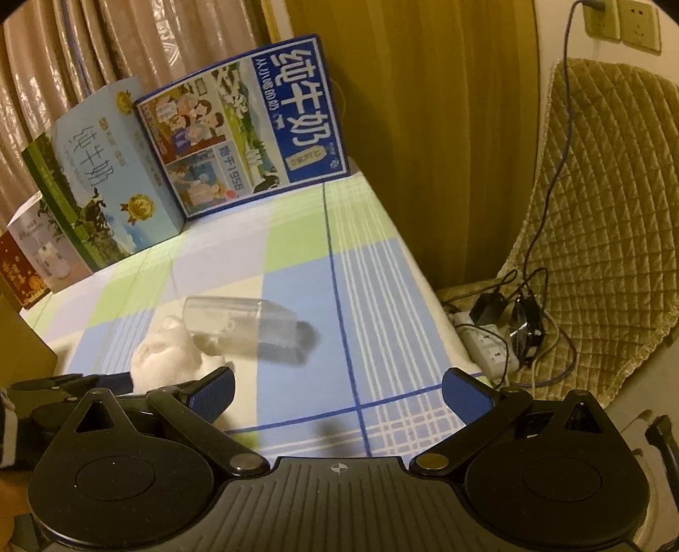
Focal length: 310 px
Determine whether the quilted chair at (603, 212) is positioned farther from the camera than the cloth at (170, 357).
Yep
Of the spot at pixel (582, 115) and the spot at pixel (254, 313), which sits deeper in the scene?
Looks like the spot at pixel (582, 115).
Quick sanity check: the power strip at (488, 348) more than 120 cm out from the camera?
Nope
